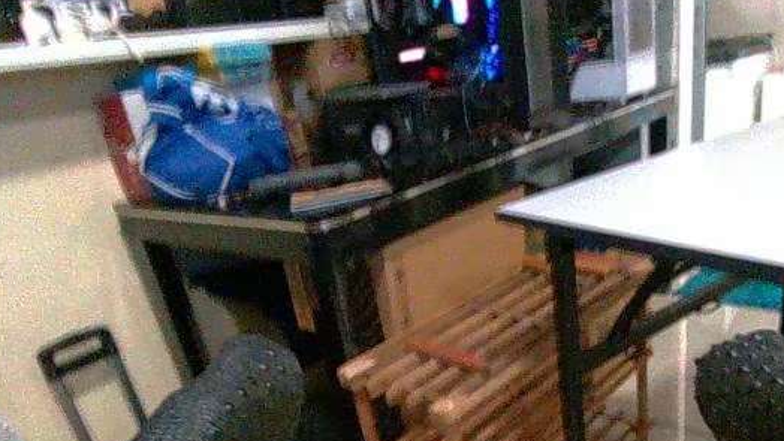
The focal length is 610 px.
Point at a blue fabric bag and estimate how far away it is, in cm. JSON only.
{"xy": [211, 141], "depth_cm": 107.7}
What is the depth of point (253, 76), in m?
1.283
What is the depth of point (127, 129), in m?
1.169
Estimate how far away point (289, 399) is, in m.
0.093
